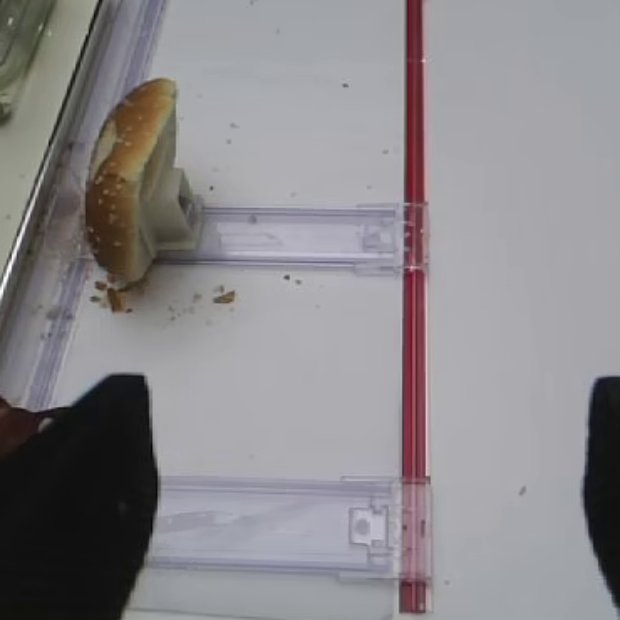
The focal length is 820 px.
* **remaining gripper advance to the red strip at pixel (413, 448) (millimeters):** 187
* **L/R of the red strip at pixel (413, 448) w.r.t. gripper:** right
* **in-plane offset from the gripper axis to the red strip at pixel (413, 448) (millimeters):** right 19, down 146
